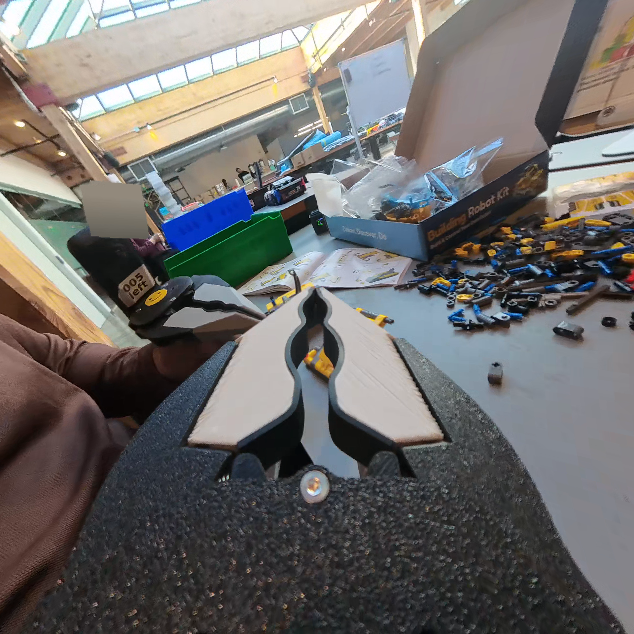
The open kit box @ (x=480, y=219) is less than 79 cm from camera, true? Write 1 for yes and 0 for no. 1
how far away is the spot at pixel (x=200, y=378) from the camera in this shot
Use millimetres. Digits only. 80
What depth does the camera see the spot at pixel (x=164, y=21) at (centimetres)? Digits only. 383.9
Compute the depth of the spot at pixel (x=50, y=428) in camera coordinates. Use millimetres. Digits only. 233
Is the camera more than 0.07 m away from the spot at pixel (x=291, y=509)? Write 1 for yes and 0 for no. 0
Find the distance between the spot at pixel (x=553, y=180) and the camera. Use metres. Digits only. 0.427
